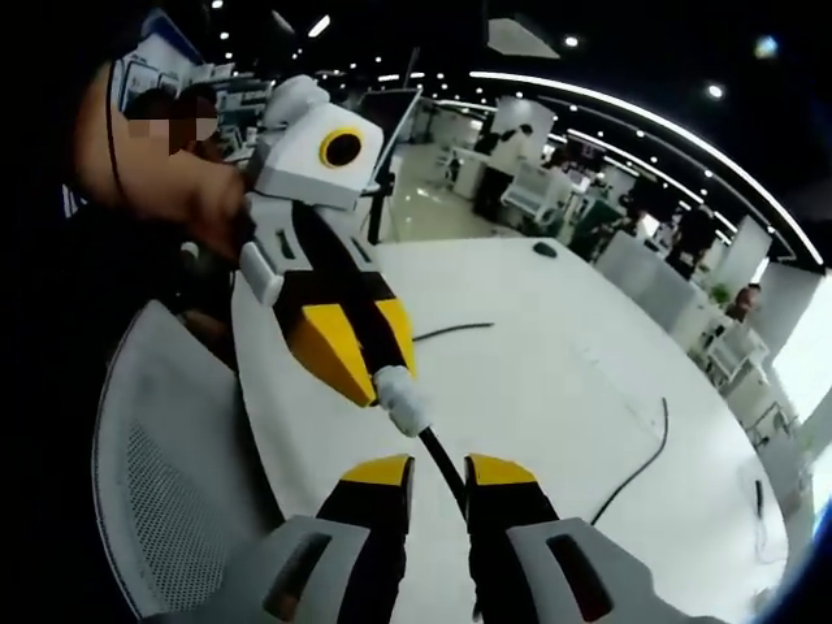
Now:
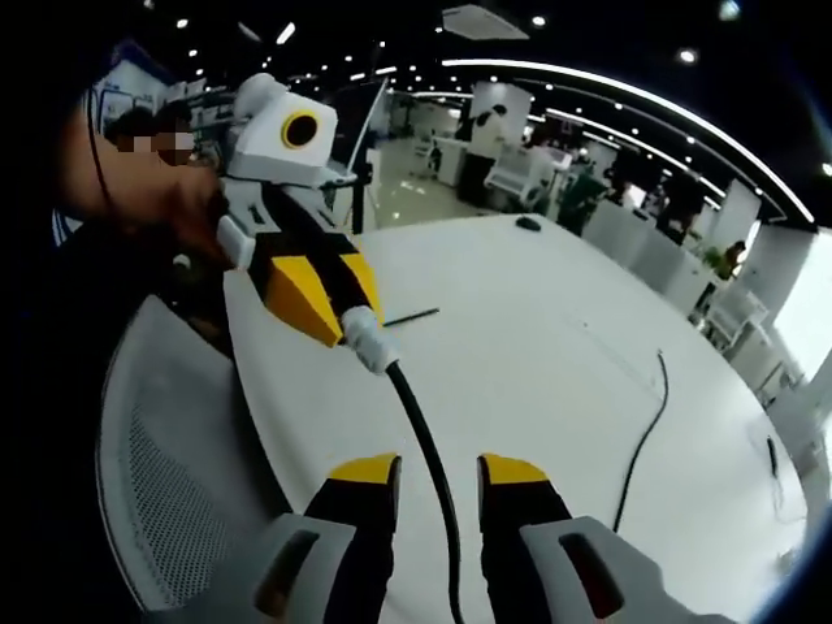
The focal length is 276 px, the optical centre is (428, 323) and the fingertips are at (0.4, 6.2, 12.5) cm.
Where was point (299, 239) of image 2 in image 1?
[332, 280]
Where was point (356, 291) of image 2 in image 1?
[392, 348]
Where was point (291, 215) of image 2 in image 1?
[325, 246]
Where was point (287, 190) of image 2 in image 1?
[321, 212]
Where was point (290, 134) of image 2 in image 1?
[330, 152]
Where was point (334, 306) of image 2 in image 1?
[368, 363]
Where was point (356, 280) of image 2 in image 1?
[393, 334]
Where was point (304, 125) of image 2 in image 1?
[347, 144]
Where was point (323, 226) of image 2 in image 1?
[357, 261]
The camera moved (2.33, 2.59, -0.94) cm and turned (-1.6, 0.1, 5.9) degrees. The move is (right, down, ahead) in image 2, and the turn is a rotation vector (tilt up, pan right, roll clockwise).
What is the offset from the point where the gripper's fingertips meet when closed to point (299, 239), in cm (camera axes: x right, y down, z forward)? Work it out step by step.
Match in image 1: (332, 280)
Lens distortion: too large to triangulate
Estimated depth ≈ 15.3 cm
Right of the camera ≈ -8.0 cm
Down from the camera ≈ -5.2 cm
From the fingertips = (right, down, depth) - fingertips = (-8.0, -5.2, 15.3) - (0.4, 6.2, 12.5) = (-8.4, -11.4, 2.8) cm
Between the fingers? no
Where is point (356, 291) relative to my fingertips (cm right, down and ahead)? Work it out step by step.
Match in image 1: (392, 348)
Lens distortion: small
Corrected for the turn = (392, 348) rotated by (1.6, -0.1, -5.9) degrees = (394, 344)
Shift in y = 344 - 291 = 53 px
Pixels from centre = 344 - 323 = 21 px
Depth = (focal length × move down - pixels from centre × move ahead) / shift = (276 × 2.59 - 21 × (-0.94)) / 53 = (714.84 - (-19.74)) / 53 = 734.58 / 53 = 13.9 cm
Right of the camera = (x - centre x) × depth / focal length = (356 - 428) × 13.9 / 276 = -3.6 cm
Down from the camera = (y - centre y) × depth / focal length = (291 - 323) × 13.9 / 276 = -1.6 cm
From the fingertips = (right, down, depth) - fingertips = (-3.6, -1.6, 13.9) - (0.4, 6.2, 12.5) = (-4.0, -7.8, 1.4) cm
Between the fingers? no
